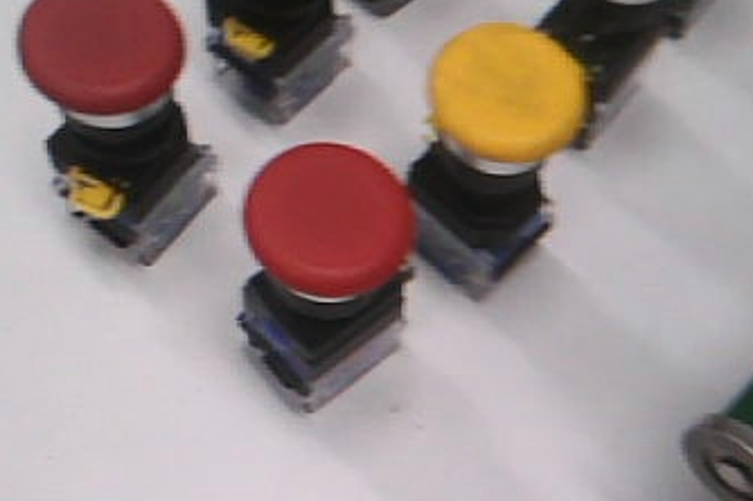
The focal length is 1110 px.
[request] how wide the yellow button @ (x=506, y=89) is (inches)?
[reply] Best guess: 1.5 inches.
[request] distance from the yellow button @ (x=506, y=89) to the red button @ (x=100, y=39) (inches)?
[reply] I get 3.7 inches.
